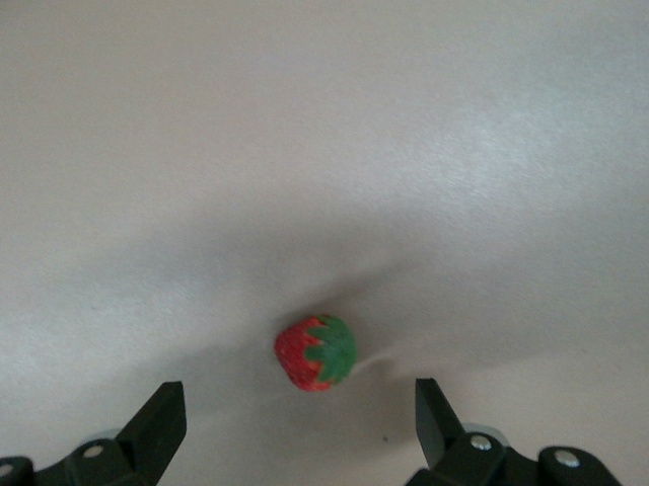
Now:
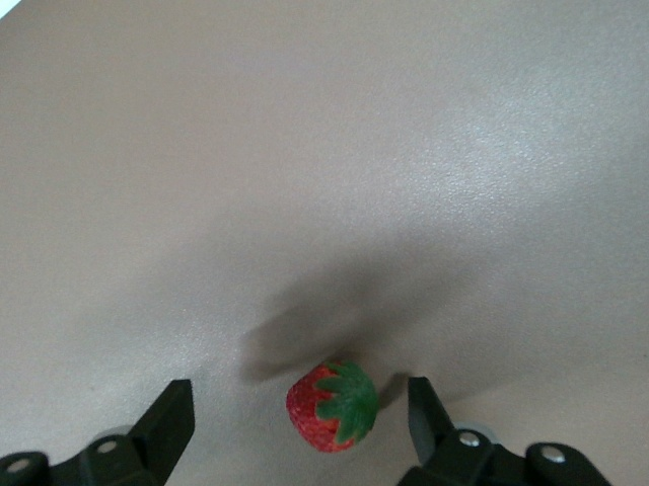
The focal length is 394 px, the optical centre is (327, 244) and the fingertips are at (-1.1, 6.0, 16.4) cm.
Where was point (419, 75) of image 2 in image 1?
[442, 73]
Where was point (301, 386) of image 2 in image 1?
[291, 332]
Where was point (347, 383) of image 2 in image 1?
[333, 334]
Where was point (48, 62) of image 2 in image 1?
out of view
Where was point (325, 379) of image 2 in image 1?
[314, 328]
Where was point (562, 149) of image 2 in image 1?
[553, 164]
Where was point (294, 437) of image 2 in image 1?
[278, 375]
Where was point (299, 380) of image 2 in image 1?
[290, 326]
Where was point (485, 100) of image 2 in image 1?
[496, 108]
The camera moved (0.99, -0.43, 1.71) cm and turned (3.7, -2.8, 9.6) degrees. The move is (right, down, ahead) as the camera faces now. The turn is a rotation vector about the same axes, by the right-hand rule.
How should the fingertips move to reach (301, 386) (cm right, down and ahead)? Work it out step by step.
Same point in image 1: (291, 332)
Lens distortion: small
Without the rotation = (291, 332) rotated by (-3.7, 2.8, -9.6) degrees = (327, 362)
Disparity in x = 327 - 301 = 26 px
Pixels from centre = 327 - 327 = 0 px
Depth = (focal length · move right - pixels from centre · move ahead) / disparity = (394 · 0.99 - 0 · 1.71) / 26 = (390.06 - 0) / 26 = 390.06 / 26 = 15.0 cm
Right of the camera = (x - centre x) · depth / focal length = (301 - 327) · 15.0 / 394 = -1.0 cm
Down from the camera = (y - centre y) · depth / focal length = (386 - 244) · 15.0 / 394 = 5.4 cm
Offset = (right, down, depth) - fingertips = (-1.0, 5.4, 15.0) - (-1.1, 6.0, 16.4) = (0.1, -0.6, -1.4) cm
Between the fingers? yes
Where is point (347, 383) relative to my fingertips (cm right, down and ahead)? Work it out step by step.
Same point in image 1: (333, 334)
Lens distortion: small
Without the rotation = (333, 334) rotated by (-3.7, 2.8, -9.6) degrees = (370, 357)
Disparity in y = 357 - 383 = -26 px
Pixels from centre = 357 - 244 = 113 px
Depth = (focal length · move down - pixels from centre · move ahead) / disparity = (394 · (-0.43) - 113 · 1.71) / (-26) = (-169.42 - 193.23) / (-26) = -362.65 / (-26) = 13.9 cm
Right of the camera = (x - centre x) · depth / focal length = (347 - 327) · 13.9 / 394 = 0.7 cm
Down from the camera = (y - centre y) · depth / focal length = (383 - 244) · 13.9 / 394 = 4.9 cm
Offset = (right, down, depth) - fingertips = (0.7, 4.9, 13.9) - (-1.1, 6.0, 16.4) = (1.8, -1.1, -2.5) cm
Between the fingers? maybe
